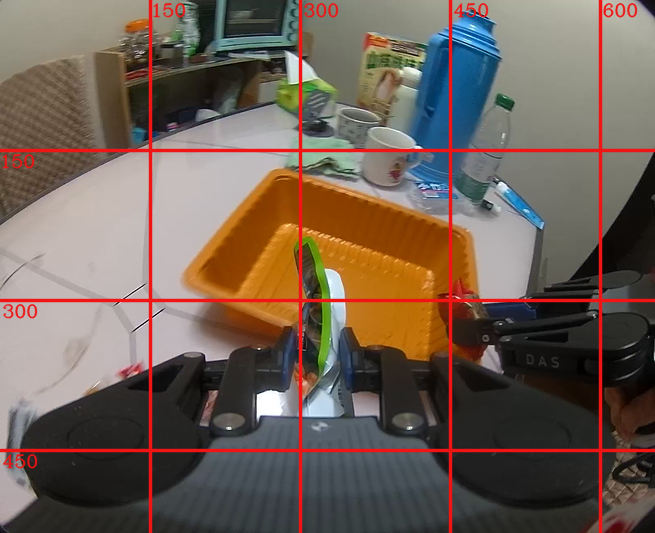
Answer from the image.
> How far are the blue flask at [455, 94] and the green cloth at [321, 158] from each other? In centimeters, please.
26.9 centimetres
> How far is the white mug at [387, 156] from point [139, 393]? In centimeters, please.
48.0 centimetres
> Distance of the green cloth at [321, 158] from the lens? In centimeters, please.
50.8 centimetres
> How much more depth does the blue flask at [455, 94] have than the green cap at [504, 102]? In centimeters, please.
7.4 centimetres
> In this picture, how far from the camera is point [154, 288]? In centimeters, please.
31.1 centimetres
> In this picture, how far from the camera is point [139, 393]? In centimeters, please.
6.3 centimetres
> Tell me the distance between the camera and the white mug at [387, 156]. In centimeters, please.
46.9 centimetres
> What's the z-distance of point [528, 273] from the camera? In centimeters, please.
43.5 centimetres
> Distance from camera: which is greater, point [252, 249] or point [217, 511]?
Point [252, 249]
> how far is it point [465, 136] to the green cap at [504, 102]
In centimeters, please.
12.5 centimetres
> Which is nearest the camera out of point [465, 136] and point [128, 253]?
Point [128, 253]
